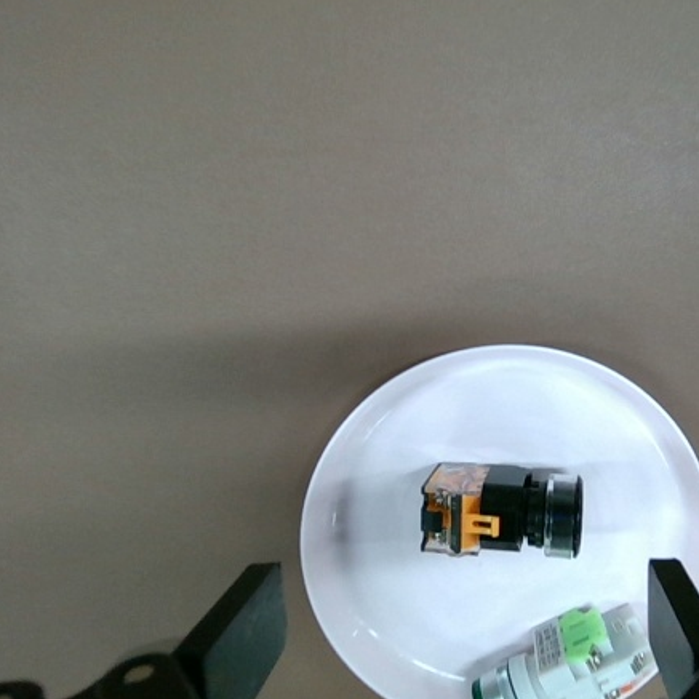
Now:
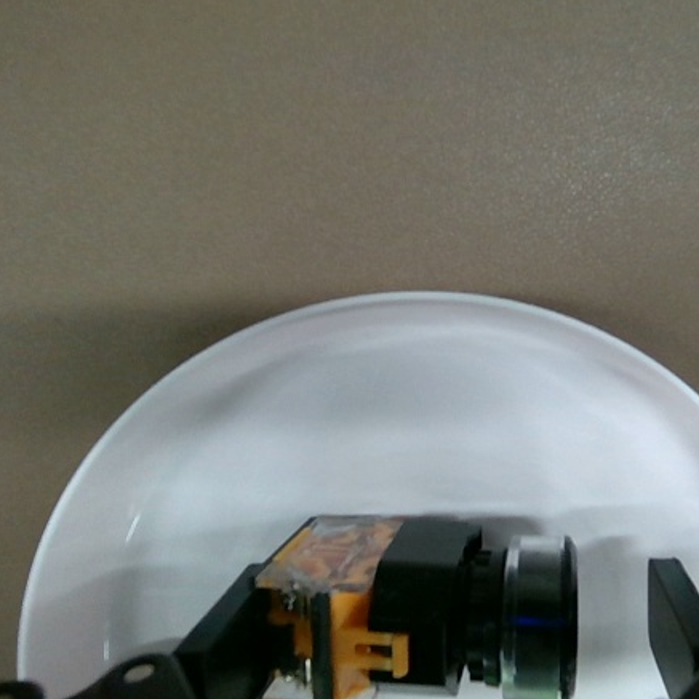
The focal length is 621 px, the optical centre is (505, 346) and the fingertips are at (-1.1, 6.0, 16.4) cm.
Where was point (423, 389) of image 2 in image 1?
[501, 393]
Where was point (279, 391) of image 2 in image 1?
[422, 396]
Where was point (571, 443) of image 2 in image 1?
[581, 423]
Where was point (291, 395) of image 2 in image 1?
[429, 398]
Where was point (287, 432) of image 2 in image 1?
[427, 418]
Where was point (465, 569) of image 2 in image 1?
[526, 489]
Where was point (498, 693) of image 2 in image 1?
[542, 550]
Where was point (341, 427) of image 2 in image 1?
[456, 415]
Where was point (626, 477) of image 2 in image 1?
[611, 440]
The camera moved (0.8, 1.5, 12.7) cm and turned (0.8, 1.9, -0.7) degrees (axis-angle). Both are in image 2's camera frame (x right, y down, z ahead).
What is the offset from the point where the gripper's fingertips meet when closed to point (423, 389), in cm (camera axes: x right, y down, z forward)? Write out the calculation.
Same point in image 1: (501, 393)
Lens distortion: small
Without the rotation = (501, 393) rotated by (-0.8, -1.9, 0.7) degrees = (480, 402)
Shift in x = 480 - 423 = 57 px
Pixels from centre = 480 - 505 = -25 px
Depth = (focal length * move right - pixels from centre * move ahead) / shift = (621 * 0.8 - (-25) * 12.7) / 57 = (496.8 - (-317.5)) / 57 = 814.3 / 57 = 14.3 cm
Right of the camera = (x - centre x) * depth / focal length = (423 - 505) * 14.3 / 621 = -1.9 cm
Down from the camera = (y - centre y) * depth / focal length = (389 - 346) * 14.3 / 621 = 1.0 cm
From the fingertips = (right, down, depth) - fingertips = (-1.9, 1.0, 14.3) - (-1.1, 6.0, 16.4) = (-0.8, -5.0, -2.1) cm
Between the fingers? no
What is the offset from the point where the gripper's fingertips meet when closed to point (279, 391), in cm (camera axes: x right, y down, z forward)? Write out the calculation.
Same point in image 1: (422, 396)
Lens distortion: small
Without the rotation = (422, 396) rotated by (-0.8, -1.9, 0.7) degrees = (400, 404)
Shift in x = 400 - 279 = 121 px
Pixels from centre = 400 - 505 = -105 px
Depth = (focal length * move right - pixels from centre * move ahead) / shift = (621 * 0.8 - (-105) * 12.7) / 121 = (496.8 - (-1333.5)) / 121 = 1830.3 / 121 = 15.1 cm
Right of the camera = (x - centre x) * depth / focal length = (279 - 505) * 15.1 / 621 = -5.5 cm
Down from the camera = (y - centre y) * depth / focal length = (391 - 346) * 15.1 / 621 = 1.1 cm
From the fingertips = (right, down, depth) - fingertips = (-5.5, 1.1, 15.1) - (-1.1, 6.0, 16.4) = (-4.4, -4.9, -1.3) cm
Between the fingers? no
